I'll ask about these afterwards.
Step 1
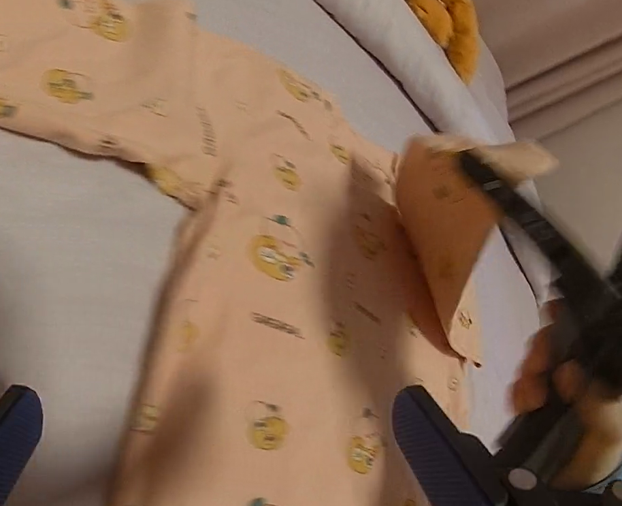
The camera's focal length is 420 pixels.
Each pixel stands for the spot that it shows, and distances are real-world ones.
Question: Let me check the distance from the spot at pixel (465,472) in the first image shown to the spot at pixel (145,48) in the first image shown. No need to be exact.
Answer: Around 28 cm.

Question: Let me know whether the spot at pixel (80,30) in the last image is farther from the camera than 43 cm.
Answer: Nope

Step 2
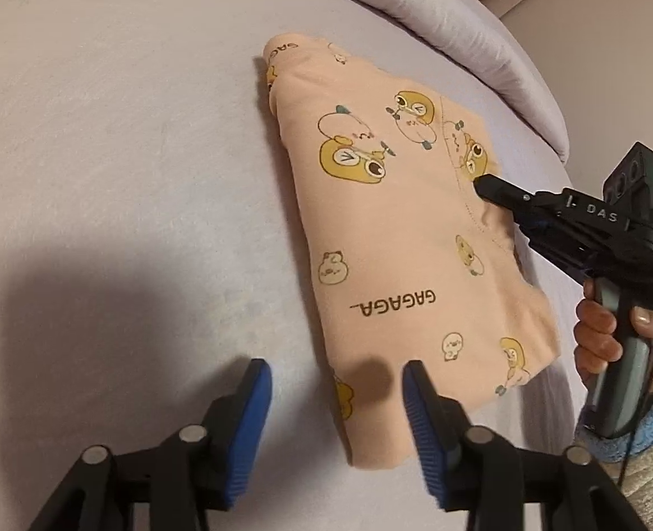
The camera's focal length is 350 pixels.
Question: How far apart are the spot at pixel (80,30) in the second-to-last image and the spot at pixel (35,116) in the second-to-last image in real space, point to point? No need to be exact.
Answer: Roughly 9 cm.

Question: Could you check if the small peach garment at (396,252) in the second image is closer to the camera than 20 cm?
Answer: Yep

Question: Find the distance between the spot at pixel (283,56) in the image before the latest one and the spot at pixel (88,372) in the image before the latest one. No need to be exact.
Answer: About 34 cm, straight-line.

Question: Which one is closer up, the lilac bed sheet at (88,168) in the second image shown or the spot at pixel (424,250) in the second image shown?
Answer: Looks like the lilac bed sheet at (88,168) in the second image shown.

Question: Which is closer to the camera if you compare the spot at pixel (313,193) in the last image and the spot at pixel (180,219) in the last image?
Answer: The closer one is the spot at pixel (180,219) in the last image.

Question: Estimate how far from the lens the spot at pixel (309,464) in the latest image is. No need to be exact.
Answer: Approximately 12 cm.

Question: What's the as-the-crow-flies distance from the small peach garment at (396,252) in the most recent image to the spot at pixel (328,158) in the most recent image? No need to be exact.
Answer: It's about 5 cm.

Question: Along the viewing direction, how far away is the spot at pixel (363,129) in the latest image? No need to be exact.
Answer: Looks like 17 cm.

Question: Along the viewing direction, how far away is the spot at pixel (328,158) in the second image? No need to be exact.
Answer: I'd estimate 15 cm.

